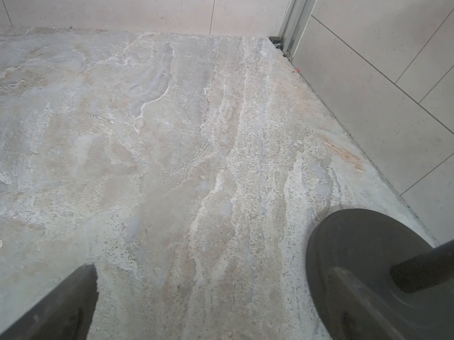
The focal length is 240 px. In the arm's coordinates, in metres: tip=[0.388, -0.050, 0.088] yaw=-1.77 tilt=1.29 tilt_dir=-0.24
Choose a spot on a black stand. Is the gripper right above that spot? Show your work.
Black stand: pixel (372, 269)
Going straight down, the gripper lands at: (195, 326)
Error right in the image ≈ 0.120 m
Error up in the image ≈ 0.031 m
Image right, in the arm's axes = (cos(yaw), sin(yaw)) = (cos(-1.77), sin(-1.77)) = (-0.198, -0.980)
Image up, in the arm's axes = (-sin(yaw), cos(yaw)) = (0.980, -0.198)
Move = error right × image right + error up × image up = 0.120 × (-0.198, -0.980) + 0.031 × (0.980, -0.198) = (0.007, -0.124) m
Target = tip + move = (0.388, -0.050) + (0.007, -0.124) = (0.395, -0.174) m
Distance to move = √(0.007² + (-0.124)²) = 0.124 m
Lined up (within 0.02 m)? 0.124 ≥ 0.02, so no
